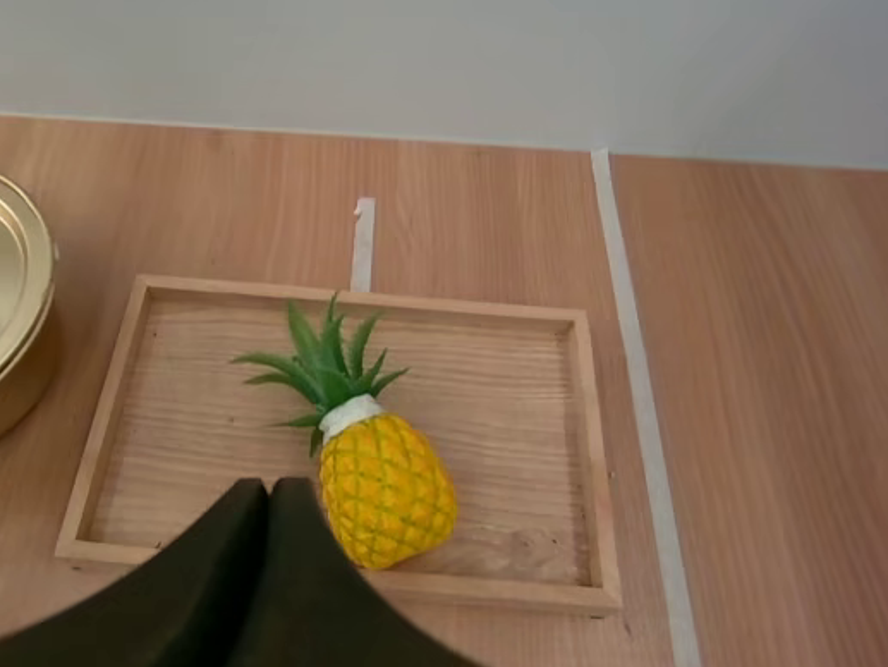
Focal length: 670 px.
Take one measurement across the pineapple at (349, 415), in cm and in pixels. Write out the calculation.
Physical size ≈ 13.3 cm
Endpoints: (289, 310), (427, 549)
Size in the image = √((427 − 289)² + (549 − 310)²) = 276 px
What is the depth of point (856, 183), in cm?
47.4
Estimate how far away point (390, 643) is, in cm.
6.1
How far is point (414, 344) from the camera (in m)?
0.388
